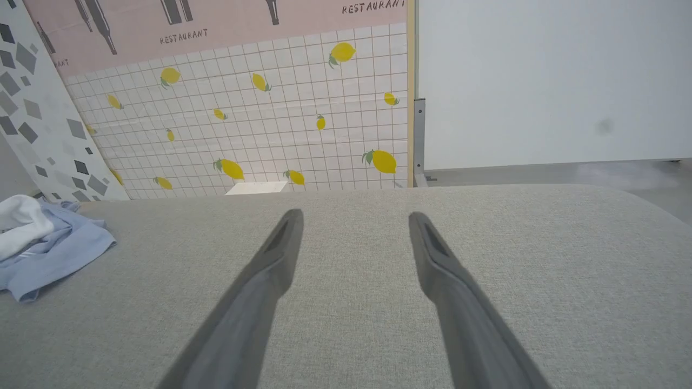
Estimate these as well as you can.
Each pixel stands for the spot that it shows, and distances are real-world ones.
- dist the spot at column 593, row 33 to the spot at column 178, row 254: 1240 millimeters
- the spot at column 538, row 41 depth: 833 millimeters
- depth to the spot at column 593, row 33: 800 millimeters
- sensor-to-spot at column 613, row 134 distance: 936 millimeters
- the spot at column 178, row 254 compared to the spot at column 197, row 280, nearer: the spot at column 197, row 280
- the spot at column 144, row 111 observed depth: 948 millimeters
